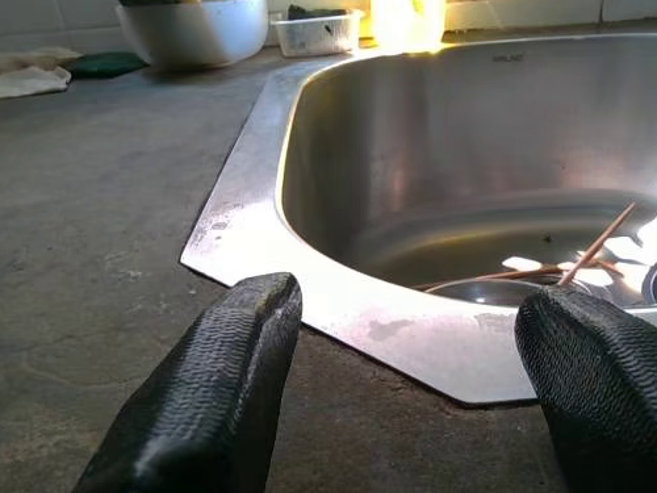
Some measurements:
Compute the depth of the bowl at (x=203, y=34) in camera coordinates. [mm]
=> 458
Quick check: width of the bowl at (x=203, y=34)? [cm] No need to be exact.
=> 5
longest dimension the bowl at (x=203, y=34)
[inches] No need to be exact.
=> 5
